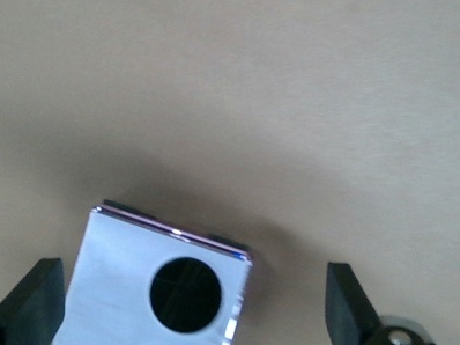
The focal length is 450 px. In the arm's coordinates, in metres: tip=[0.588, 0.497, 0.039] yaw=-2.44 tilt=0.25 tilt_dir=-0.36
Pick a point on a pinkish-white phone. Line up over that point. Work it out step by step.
Pinkish-white phone: at (157, 299)
Going straight down, the gripper lands at: (207, 260)
Gap right in the image ≈ -0.019 m
Gap up in the image ≈ -0.015 m
Image right, in the arm's axes = (cos(yaw), sin(yaw)) = (cos(-2.44), sin(-2.44)) = (-0.764, -0.645)
Image up, in the arm's axes = (-sin(yaw), cos(yaw)) = (0.645, -0.764)
Move = gap right × image right + gap up × image up = -0.019 × (-0.764, -0.645) + (-0.015) × (0.645, -0.764) = (0.005, 0.024) m
New position = tip + move = (0.588, 0.497) + (0.005, 0.024) = (0.593, 0.521) m
Length of the move = √(0.005² + 0.024²) = 0.025 m
Already lined up (within 0.02 m)? 0.025 ≥ 0.02, so no
